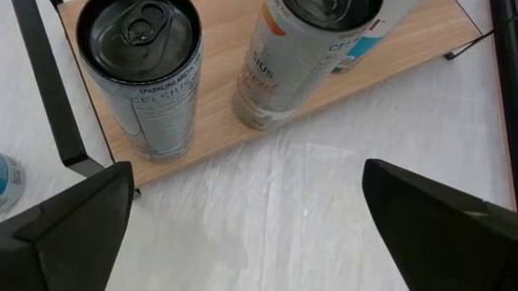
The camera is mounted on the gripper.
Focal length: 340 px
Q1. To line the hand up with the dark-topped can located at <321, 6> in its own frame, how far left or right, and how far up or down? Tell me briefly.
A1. Move the gripper 0.040m right and 0.054m up.

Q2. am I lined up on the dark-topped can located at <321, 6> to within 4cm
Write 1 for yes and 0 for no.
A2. 0

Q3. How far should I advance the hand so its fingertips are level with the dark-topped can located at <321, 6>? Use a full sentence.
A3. For the fingertips to be even with the dark-topped can located at <321, 6>, the arm must advance 0.076m.

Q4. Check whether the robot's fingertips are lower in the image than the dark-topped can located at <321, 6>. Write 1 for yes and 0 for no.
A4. 1.

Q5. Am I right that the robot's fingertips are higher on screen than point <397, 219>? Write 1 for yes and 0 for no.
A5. 1.

